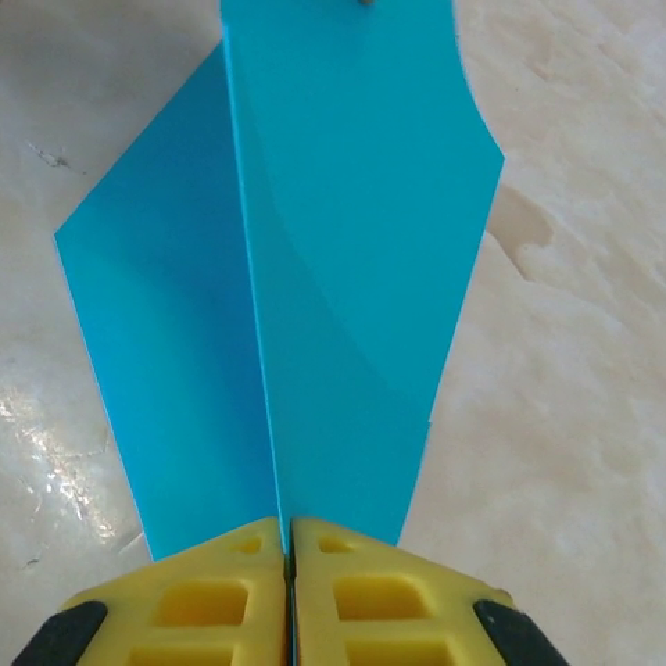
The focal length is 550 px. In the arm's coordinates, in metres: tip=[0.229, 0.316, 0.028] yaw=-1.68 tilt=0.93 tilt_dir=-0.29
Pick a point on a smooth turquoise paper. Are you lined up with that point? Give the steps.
Smooth turquoise paper: pixel (351, 194)
Going straight down, the gripper lands at: (268, 555)
Offset right in the image ~ 0.022 m
Offset up in the image ~ 0.095 m
Image right, in the arm's axes = (cos(yaw), sin(yaw)) = (cos(-1.68), sin(-1.68)) = (-0.109, -0.994)
Image up, in the arm's axes = (-sin(yaw), cos(yaw)) = (0.994, -0.109)
Move = offset right * image right + offset up * image up = 0.022 * (-0.109, -0.994) + 0.095 * (0.994, -0.109) = (0.092, -0.032) m
New position = tip + move = (0.229, 0.316) + (0.092, -0.032) = (0.321, 0.284) m
Distance to move = sqrt(0.092**2 + (-0.032)**2) = 0.097 m
Lined up (within 0.02 m)? 0.097 >= 0.02, so no
